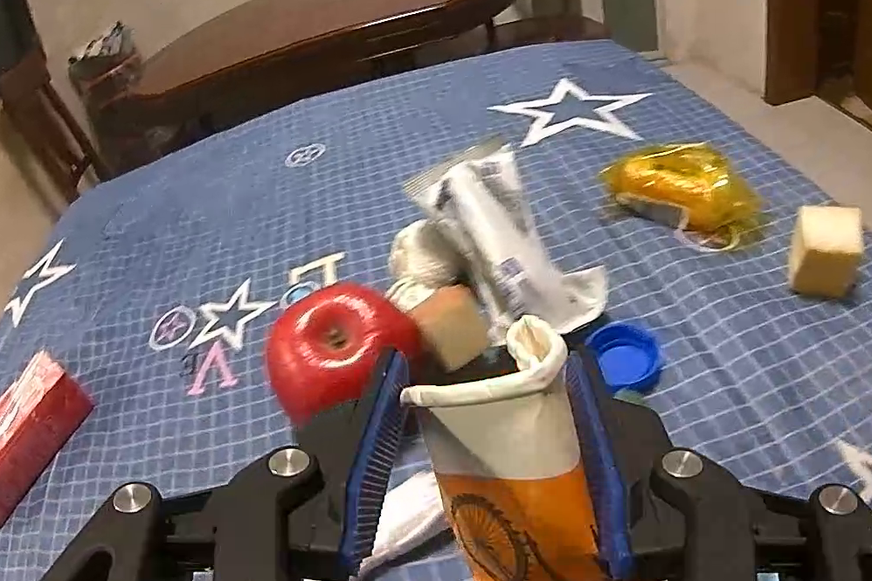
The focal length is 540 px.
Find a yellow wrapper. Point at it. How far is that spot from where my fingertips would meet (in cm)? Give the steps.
Where the fingertips would meet: at (485, 364), depth ≈ 13.1 cm
Yellow wrapper: at (693, 178), depth ≈ 32.9 cm
Ahead = object depth - fingertip depth = 32.9 - 13.1 = 19.8 cm
Right of the fingertips ≈ 13.4 cm
Down from the fingertips ≈ -6.4 cm
Distance = sqrt(ahead^2 + right^2 + down^2) = sqrt(19.8^2 + 13.4^2 + (-6.4)^2) = 24.7 cm
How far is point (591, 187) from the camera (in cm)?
40.0
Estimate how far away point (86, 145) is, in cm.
155.0
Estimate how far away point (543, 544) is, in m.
0.089
